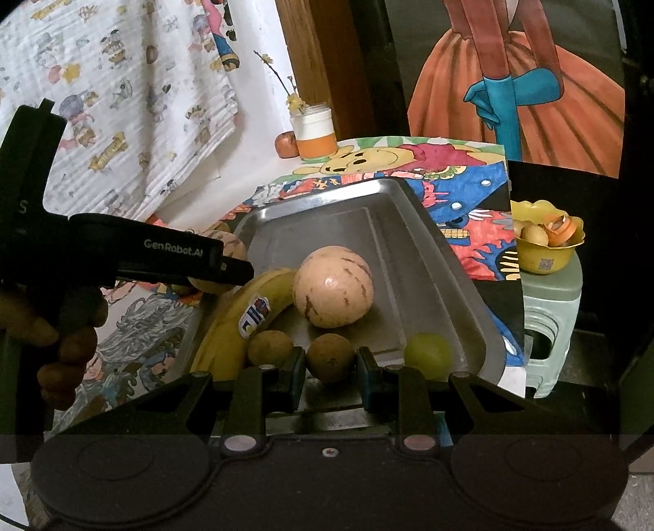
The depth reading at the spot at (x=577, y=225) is 48.5 cm.
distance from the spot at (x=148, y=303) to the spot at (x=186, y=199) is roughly 28.9 cm
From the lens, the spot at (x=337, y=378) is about 13.3 cm away.
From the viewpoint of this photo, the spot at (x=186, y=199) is 49.3 cm away.
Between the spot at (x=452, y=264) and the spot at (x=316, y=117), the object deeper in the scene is the spot at (x=316, y=117).
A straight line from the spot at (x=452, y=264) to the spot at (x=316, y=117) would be 44.5 cm long.
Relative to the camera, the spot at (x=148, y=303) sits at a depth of 27.3 cm.
